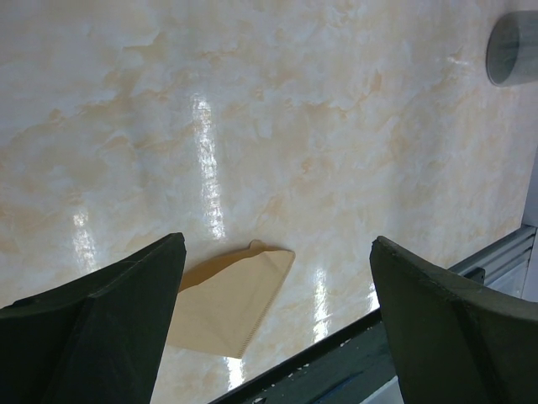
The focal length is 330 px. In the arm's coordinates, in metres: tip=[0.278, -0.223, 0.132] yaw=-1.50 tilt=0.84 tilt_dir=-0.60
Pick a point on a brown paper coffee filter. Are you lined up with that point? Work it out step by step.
Brown paper coffee filter: at (229, 294)
Spot straight below the gripper: (186, 196)
Error right in the image ≈ 0.027 m
Error up in the image ≈ -0.085 m
Image right, in the arm's axes = (cos(yaw), sin(yaw)) = (cos(-1.50), sin(-1.50)) = (0.071, -0.997)
Image up, in the arm's axes = (-sin(yaw), cos(yaw)) = (0.997, 0.071)
Move = error right * image right + error up * image up = 0.027 * (0.071, -0.997) + (-0.085) * (0.997, 0.071) = (-0.083, -0.033) m
Goal = tip + move = (0.278, -0.223) + (-0.083, -0.033) = (0.195, -0.256) m
Distance to move = sqrt((-0.083)^2 + (-0.033)^2) = 0.089 m
Lined up (within 0.02 m)? 0.089 >= 0.02, so no
